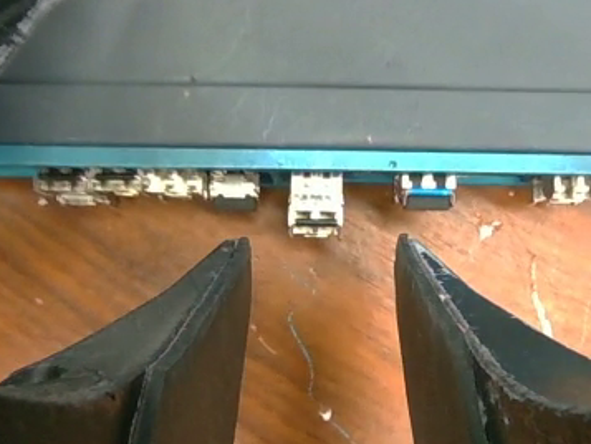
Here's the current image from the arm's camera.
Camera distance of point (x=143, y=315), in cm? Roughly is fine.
Approximately 10 centimetres
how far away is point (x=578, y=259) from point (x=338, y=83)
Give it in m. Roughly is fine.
Approximately 0.10 metres
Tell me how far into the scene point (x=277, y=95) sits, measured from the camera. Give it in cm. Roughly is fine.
Approximately 16 centimetres
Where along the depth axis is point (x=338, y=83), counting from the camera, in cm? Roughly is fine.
Approximately 16 centimetres
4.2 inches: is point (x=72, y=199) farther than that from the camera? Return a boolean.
True
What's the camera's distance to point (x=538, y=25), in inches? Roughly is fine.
Approximately 6 inches
